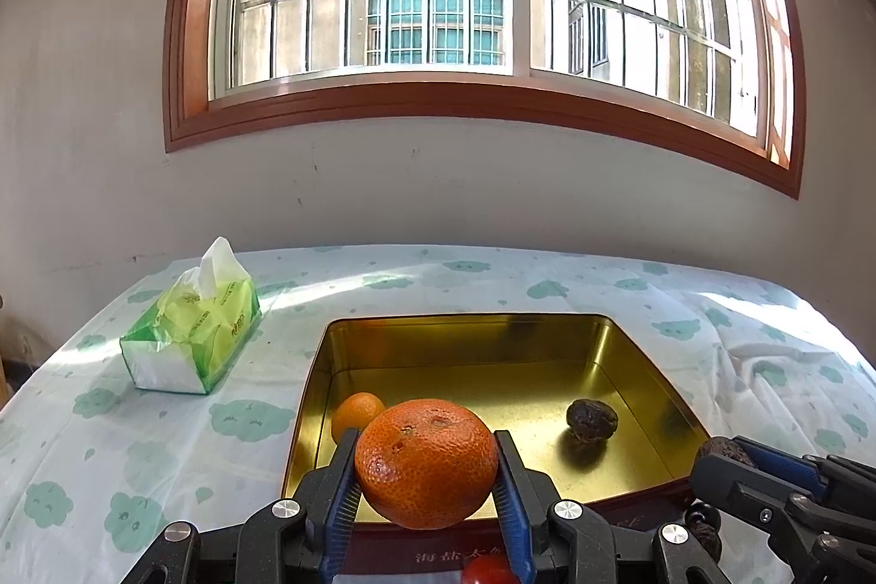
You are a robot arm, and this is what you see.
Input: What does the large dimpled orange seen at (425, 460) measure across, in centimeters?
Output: 3.9
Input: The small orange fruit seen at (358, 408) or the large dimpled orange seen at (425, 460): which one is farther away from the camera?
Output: small orange fruit
